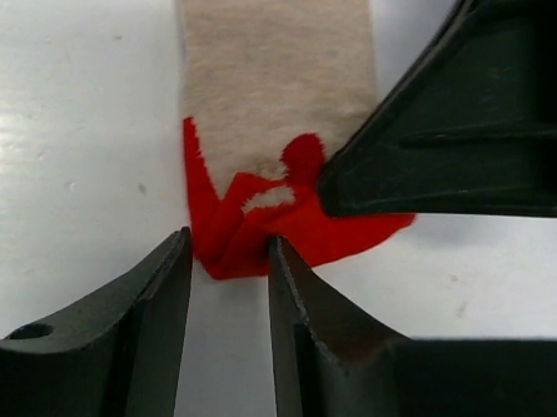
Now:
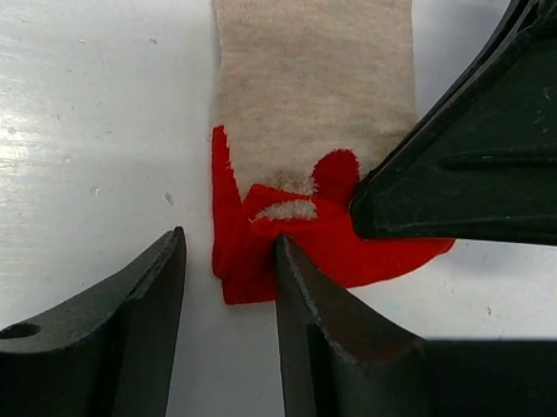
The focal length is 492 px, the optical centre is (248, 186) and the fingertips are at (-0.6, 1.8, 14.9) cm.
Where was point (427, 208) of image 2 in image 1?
[388, 185]
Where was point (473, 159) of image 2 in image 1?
[429, 138]
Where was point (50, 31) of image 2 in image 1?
[16, 32]
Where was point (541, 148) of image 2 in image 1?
[489, 125]
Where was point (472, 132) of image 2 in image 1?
[426, 112]
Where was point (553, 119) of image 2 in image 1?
[499, 98]
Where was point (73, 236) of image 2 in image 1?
[51, 230]
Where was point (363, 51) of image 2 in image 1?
[323, 38]
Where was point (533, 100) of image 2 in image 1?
[481, 80]
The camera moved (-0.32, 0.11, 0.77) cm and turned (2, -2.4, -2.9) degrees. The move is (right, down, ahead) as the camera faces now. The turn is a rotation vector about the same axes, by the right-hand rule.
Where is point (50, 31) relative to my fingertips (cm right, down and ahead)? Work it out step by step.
Same point in image 1: (16, 32)
Lens distortion: small, but the parallax is too slight for a reliable depth
Depth by eye ≈ 14.7 cm
Right of the camera = (x - centre x) * depth / focal length = (50 - 248) * 14.7 / 492 = -5.9 cm
Down from the camera = (y - centre y) * depth / focal length = (31 - 186) * 14.7 / 492 = -4.6 cm
From the fingertips = (right, down, depth) - fingertips = (-5.9, -4.6, 14.7) - (-0.6, 1.8, 14.9) = (-5.3, -6.4, -0.2) cm
Is that point where the fingertips would close? no
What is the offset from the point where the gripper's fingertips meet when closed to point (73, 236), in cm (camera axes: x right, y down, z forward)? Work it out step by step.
Same point in image 1: (51, 230)
Lens distortion: small
Corrected for the turn = (51, 230) rotated by (-2, 2.4, 2.9) degrees = (72, 237)
Disparity in x = 72 - 73 = -1 px, too small to triangulate
Depth by eye ≈ 14.4 cm
Right of the camera = (x - centre x) * depth / focal length = (73 - 248) * 14.4 / 492 = -5.1 cm
Down from the camera = (y - centre y) * depth / focal length = (236 - 186) * 14.4 / 492 = 1.5 cm
From the fingertips = (right, down, depth) - fingertips = (-5.1, 1.5, 14.4) - (-0.6, 1.8, 14.9) = (-4.5, -0.3, -0.5) cm
Is that point where the fingertips would close? maybe
